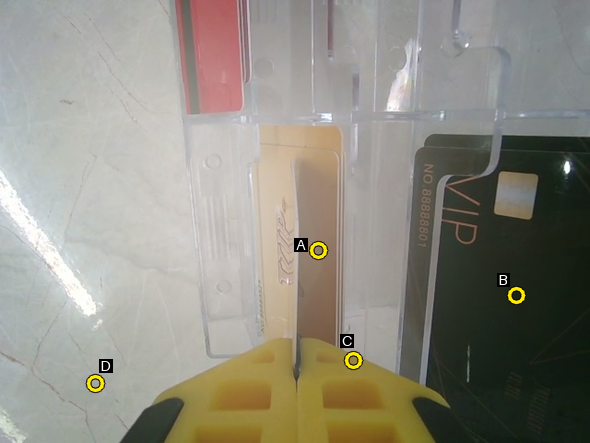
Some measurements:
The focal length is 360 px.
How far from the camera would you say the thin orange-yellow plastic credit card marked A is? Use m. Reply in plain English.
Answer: Looks like 0.104 m.
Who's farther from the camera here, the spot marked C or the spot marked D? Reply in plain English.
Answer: It would be the spot marked D.
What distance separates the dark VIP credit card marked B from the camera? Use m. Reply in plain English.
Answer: Roughly 0.088 m from the viewpoint.
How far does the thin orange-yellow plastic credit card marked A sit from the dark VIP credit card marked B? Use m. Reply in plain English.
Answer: About 0.051 m.
